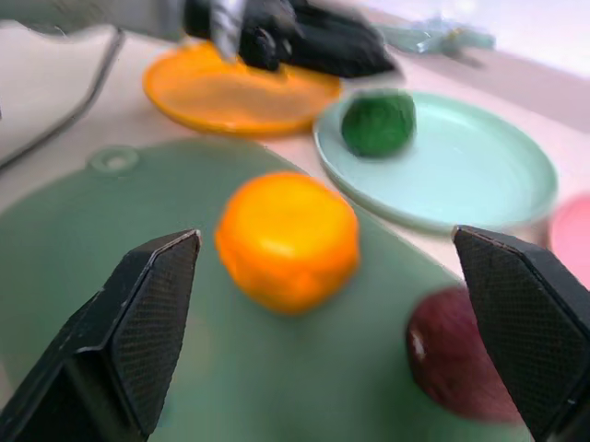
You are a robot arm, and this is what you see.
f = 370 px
Camera-to-spot at pixel x=147, y=245 range? I need it in centimetres. Answer in JSON.
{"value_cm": 8.4}
Give the depth of the spot at pixel x=119, y=277 relative to the camera. I need it in centimetres. Answer in JSON.
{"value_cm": 7.0}
Is the spot at pixel x=306, y=151 at a shallower depth than the spot at pixel x=159, y=331? Answer in JSON.
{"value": false}
Need depth of the spot at pixel x=542, y=293 from the camera. I need it in centimetres. Answer in JSON.
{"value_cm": 6.6}
checking depth order, the spot at pixel x=512, y=145 or the spot at pixel x=172, y=281 nearer the camera? Answer in JSON.
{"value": "spot at pixel x=172, y=281"}
Between the spot at pixel x=512, y=145 and the spot at pixel x=542, y=293, what's the distance? I need it in centimetres. Answer in JSON.
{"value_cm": 30.6}
